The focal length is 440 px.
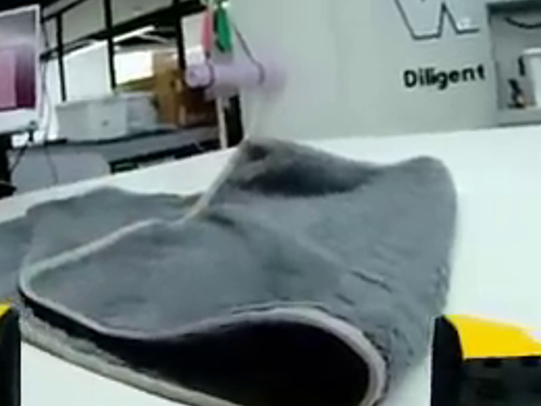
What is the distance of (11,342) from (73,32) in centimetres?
555.1

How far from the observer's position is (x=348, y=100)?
2827 mm

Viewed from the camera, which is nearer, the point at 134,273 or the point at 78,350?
the point at 78,350

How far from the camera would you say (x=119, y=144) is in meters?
2.347

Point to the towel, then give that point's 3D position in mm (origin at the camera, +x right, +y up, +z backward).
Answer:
[254,265], at (-9, -39, -274)

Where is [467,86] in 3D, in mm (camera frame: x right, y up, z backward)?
(1224, 659, -2460)

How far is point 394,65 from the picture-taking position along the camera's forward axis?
8.667 feet

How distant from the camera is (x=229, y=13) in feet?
9.332

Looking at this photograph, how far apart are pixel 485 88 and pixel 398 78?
57.3 centimetres

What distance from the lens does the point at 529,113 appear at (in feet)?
6.100

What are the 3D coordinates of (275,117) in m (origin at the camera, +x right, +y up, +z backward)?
(0.039, 0.569, -2.925)

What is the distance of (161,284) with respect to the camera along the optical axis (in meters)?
0.255

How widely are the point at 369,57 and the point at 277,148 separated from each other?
8.151ft

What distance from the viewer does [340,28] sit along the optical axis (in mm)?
2688

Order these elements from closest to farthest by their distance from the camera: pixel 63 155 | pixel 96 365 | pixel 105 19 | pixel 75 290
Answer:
pixel 96 365, pixel 75 290, pixel 63 155, pixel 105 19

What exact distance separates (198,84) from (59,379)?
7.743ft

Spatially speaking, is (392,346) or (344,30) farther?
(344,30)

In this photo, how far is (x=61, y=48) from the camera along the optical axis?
15.913ft
